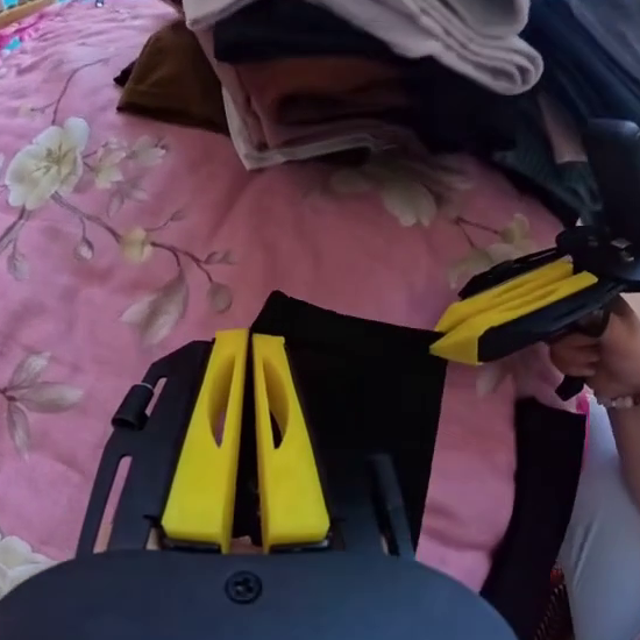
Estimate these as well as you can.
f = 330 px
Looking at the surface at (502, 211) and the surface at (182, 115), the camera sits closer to the surface at (182, 115).
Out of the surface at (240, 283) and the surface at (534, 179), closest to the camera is the surface at (240, 283).
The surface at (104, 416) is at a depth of 19 cm.
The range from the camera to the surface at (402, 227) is 32 cm.
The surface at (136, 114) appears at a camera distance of 28 cm.
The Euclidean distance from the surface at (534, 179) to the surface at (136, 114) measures 51 cm.
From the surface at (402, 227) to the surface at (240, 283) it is 17 cm.
